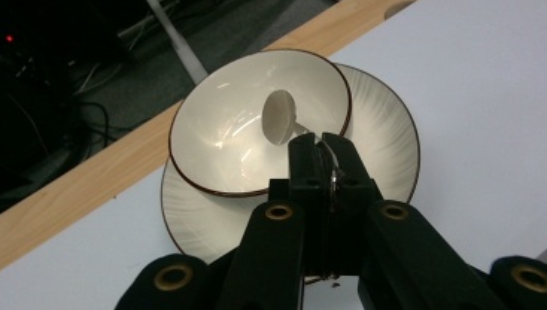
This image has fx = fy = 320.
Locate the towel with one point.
I can't spot any towel.
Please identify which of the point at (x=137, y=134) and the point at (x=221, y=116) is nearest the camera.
Out of the point at (x=137, y=134) and the point at (x=221, y=116), closest to the camera is the point at (x=221, y=116).
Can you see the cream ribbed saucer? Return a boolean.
true
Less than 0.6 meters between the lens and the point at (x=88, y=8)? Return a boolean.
false
